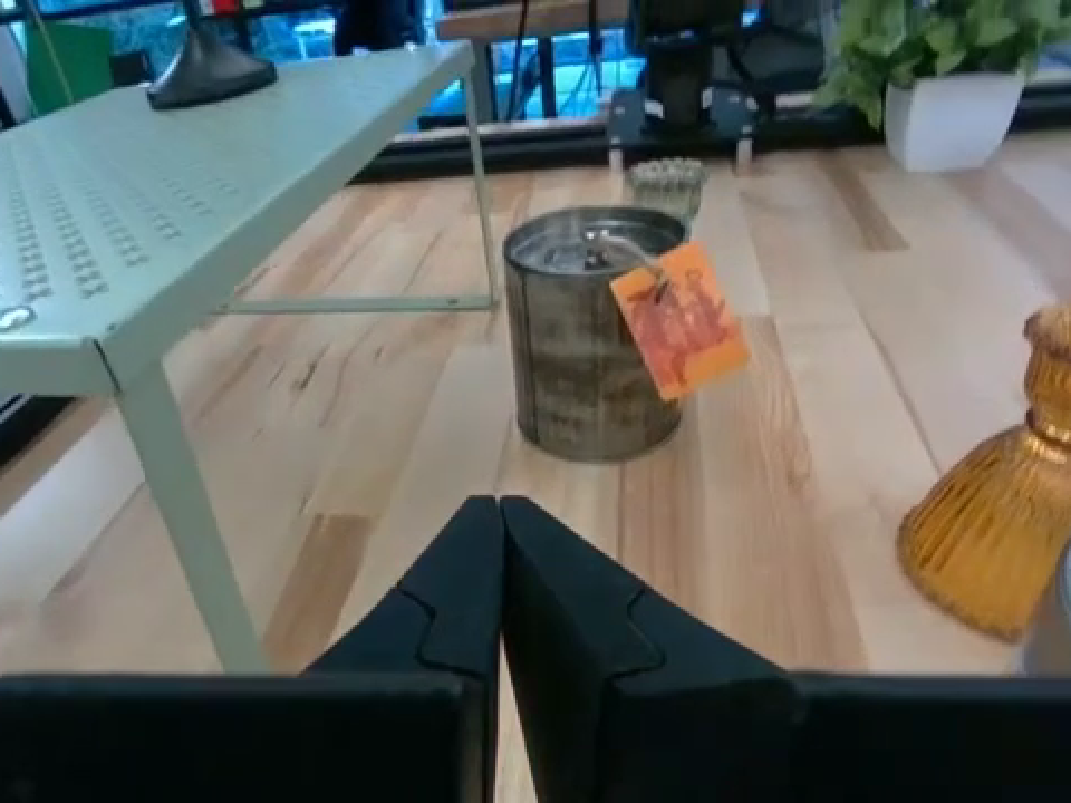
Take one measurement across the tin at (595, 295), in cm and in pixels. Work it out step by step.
Physical span ~ 11.6 cm
Opposite edges: (595, 206), (595, 462)
Span in the image = 462 - 206 = 256 px
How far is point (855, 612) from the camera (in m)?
0.237
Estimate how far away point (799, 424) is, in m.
0.322
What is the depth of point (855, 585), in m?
0.246
